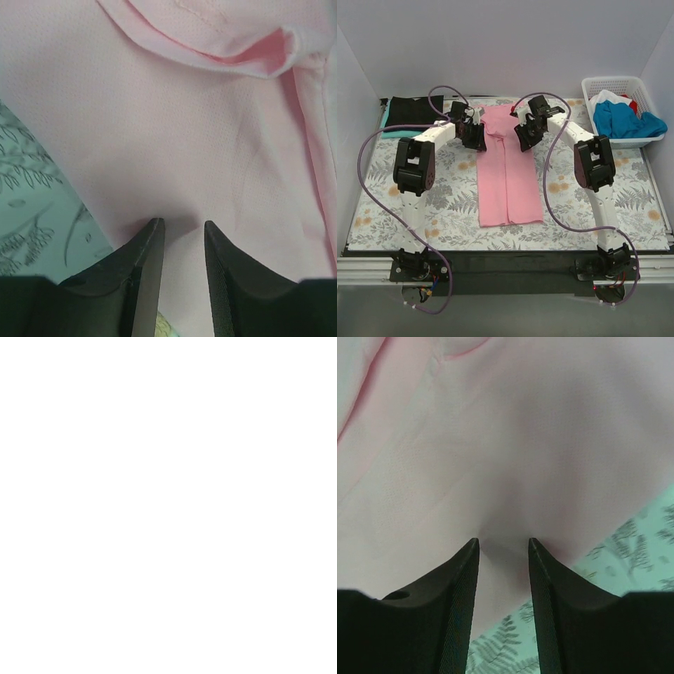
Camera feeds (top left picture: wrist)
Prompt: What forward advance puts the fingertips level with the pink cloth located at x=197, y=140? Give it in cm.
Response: 3.0 cm

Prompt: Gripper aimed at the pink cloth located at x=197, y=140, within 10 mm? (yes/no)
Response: no

